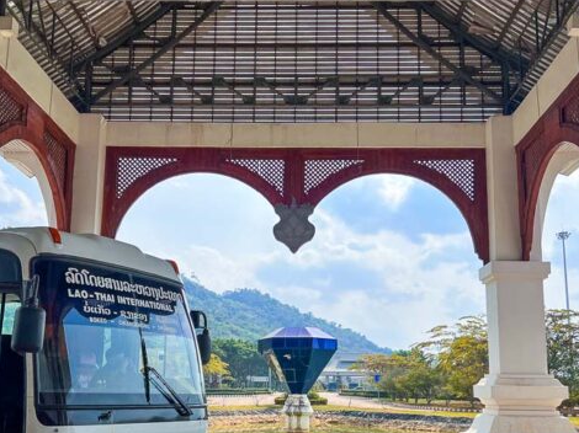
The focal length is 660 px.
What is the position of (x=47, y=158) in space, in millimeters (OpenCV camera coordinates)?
(-3942, -942, 10912)

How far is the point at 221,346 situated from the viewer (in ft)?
225

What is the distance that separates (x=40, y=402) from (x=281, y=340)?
12.3 metres

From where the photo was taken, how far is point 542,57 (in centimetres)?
1080

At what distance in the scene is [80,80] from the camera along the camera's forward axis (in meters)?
12.4

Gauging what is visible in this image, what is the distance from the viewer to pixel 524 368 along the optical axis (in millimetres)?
11089

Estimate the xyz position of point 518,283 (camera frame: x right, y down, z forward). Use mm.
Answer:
(3969, 1169, 11413)

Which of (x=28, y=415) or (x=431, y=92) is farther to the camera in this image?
(x=431, y=92)

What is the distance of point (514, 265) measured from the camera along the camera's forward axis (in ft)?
37.4

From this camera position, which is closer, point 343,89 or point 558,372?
point 343,89

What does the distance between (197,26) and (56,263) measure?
30.5ft

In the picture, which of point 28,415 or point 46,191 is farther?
point 46,191

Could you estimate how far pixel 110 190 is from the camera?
40.4 ft

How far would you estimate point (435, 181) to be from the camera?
40.6ft

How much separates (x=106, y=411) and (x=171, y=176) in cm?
903

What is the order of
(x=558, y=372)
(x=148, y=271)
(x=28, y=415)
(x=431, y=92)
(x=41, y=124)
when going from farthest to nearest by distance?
(x=558, y=372)
(x=431, y=92)
(x=41, y=124)
(x=148, y=271)
(x=28, y=415)

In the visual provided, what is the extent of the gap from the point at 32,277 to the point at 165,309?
1.08 m

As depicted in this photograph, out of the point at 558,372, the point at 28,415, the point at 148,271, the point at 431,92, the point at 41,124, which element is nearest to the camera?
the point at 28,415

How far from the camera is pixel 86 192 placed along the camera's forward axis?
1190 centimetres

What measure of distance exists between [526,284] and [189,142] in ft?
21.6

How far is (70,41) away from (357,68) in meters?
5.15

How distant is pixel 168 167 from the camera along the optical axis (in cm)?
1254

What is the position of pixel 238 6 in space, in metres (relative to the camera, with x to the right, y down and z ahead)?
(-0.93, -3.81, 12.41)
